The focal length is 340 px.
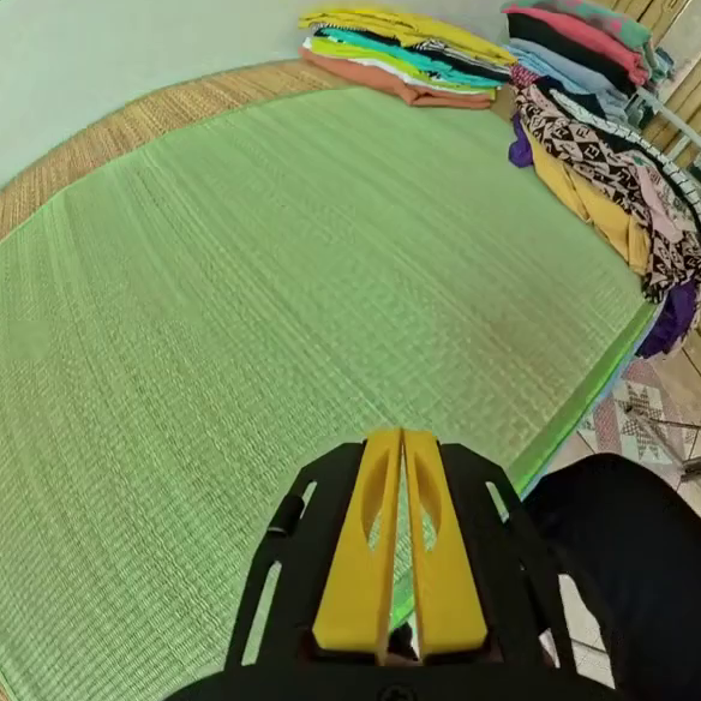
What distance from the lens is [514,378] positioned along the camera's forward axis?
28.1cm

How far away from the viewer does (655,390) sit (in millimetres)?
924

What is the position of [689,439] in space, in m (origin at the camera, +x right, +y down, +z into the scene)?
(1.273, 0.240, 0.828)

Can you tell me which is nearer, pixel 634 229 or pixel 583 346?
pixel 583 346

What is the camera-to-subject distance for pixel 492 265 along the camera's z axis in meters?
0.358

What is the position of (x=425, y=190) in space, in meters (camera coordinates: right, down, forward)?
(0.088, -0.212, 0.419)

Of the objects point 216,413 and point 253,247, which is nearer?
point 216,413

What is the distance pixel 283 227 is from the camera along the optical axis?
13.99 inches

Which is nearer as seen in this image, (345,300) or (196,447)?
(196,447)

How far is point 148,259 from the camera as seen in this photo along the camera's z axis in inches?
12.82

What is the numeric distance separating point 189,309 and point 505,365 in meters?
0.289

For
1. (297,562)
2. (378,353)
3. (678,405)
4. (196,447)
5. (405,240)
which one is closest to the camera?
(297,562)

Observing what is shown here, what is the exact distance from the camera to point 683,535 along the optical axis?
0.167 m

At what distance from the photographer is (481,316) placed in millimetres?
316

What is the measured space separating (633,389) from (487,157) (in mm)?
960

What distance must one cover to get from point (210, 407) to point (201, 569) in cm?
11.7

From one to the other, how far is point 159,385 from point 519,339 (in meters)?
0.322

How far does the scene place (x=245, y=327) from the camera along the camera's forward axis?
0.286 m

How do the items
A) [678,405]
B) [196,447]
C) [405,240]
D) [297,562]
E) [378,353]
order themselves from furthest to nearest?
[678,405], [405,240], [378,353], [196,447], [297,562]

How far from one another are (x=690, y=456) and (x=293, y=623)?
1.486 meters

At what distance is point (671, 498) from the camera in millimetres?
197

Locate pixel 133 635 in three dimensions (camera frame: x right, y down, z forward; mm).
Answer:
(-172, 188, 160)

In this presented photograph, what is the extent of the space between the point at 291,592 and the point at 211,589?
0.178 m
